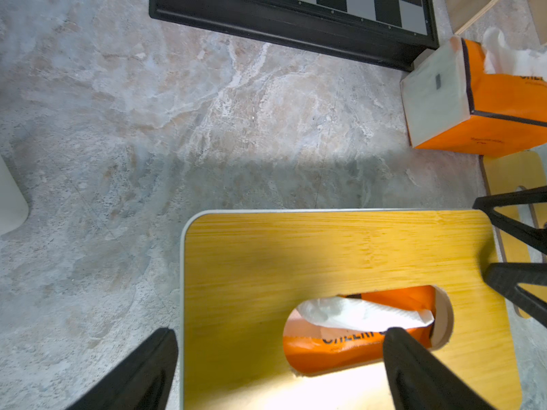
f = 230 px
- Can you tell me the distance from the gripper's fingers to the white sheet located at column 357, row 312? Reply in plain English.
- Approximately 7.0 cm.
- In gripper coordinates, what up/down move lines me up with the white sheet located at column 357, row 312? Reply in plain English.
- Go 3.1 cm down.
